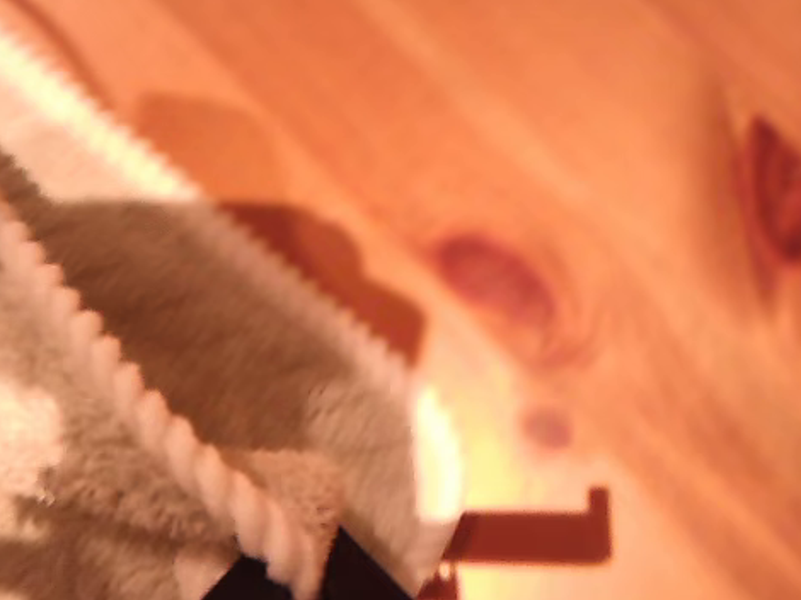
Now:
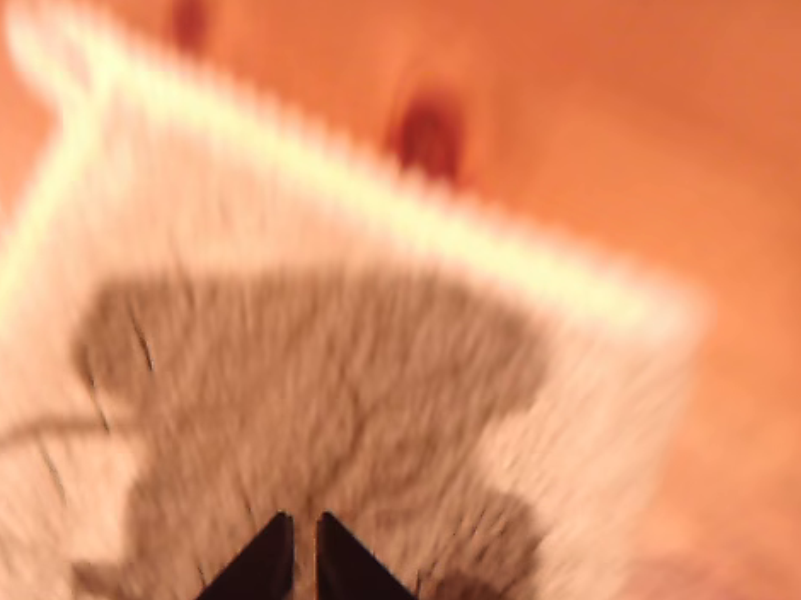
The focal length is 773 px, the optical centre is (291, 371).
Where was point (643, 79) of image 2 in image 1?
out of view
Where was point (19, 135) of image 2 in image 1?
out of view
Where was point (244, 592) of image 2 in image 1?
on the gripper
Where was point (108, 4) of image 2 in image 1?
out of view
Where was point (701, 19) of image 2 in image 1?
out of view
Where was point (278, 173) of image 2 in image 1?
out of view
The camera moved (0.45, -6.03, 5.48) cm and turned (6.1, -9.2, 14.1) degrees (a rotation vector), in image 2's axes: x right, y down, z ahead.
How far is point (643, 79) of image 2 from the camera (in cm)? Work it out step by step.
Match in image 1: out of view, so can't triangulate
Estimated depth ≈ 15.7 cm
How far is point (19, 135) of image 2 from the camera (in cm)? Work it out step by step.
Match in image 1: out of view, so can't triangulate
Estimated depth ≈ 19.0 cm
